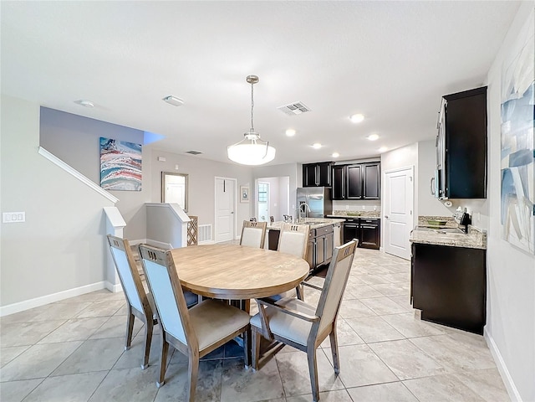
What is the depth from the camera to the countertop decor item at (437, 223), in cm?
386.3
